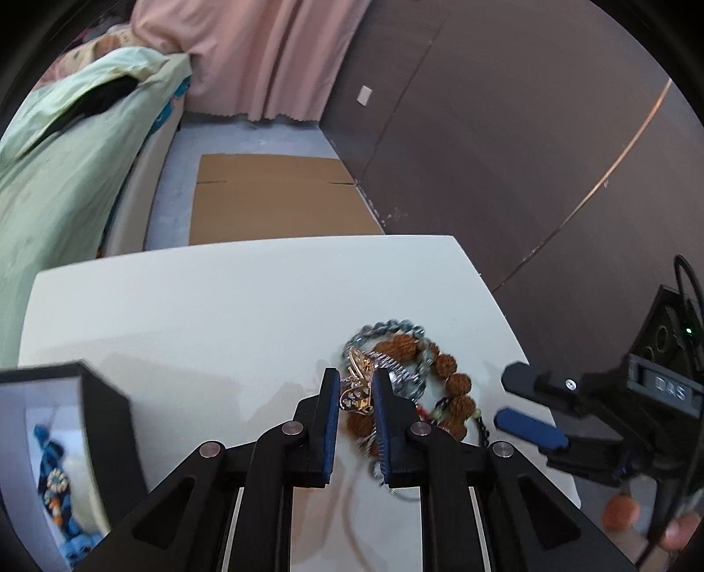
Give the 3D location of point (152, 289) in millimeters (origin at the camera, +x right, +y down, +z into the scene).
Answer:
(-139, -11, 148)

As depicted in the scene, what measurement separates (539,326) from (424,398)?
0.508 meters

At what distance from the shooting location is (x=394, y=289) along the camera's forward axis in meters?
0.223

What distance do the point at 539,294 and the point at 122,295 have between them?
690 millimetres

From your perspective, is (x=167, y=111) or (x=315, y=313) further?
(x=167, y=111)

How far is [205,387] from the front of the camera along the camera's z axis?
0.134m

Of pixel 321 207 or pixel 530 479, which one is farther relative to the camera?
pixel 321 207

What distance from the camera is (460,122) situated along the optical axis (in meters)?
0.604

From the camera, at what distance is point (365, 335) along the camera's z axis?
180mm

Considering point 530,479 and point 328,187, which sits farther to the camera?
point 328,187

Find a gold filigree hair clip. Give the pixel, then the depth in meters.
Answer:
(359,387), 0.142 meters

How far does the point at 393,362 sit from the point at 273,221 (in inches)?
31.70

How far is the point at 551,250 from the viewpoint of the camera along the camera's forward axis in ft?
1.542

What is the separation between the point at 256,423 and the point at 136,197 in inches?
23.96

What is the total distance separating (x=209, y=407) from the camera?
0.422 feet

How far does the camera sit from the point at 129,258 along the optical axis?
15.0 centimetres

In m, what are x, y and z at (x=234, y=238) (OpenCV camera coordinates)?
(-0.364, -0.204, 0.749)

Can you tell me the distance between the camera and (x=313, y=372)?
16.3 centimetres
